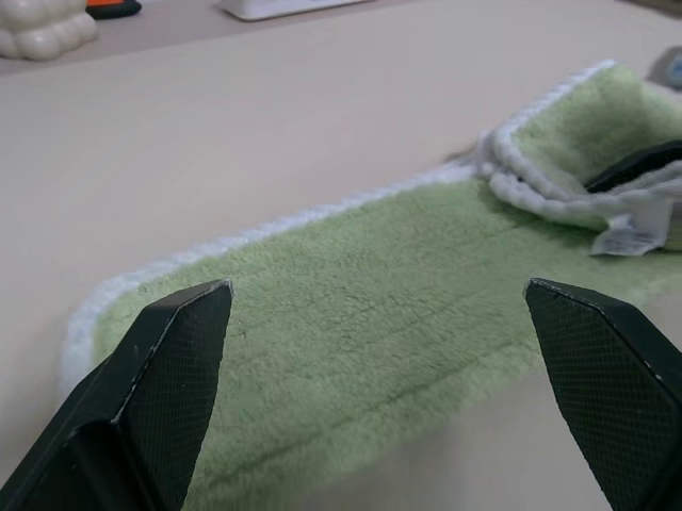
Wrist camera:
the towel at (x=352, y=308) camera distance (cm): 15
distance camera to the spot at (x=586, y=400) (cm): 8
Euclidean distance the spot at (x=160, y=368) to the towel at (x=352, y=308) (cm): 9
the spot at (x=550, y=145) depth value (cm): 22
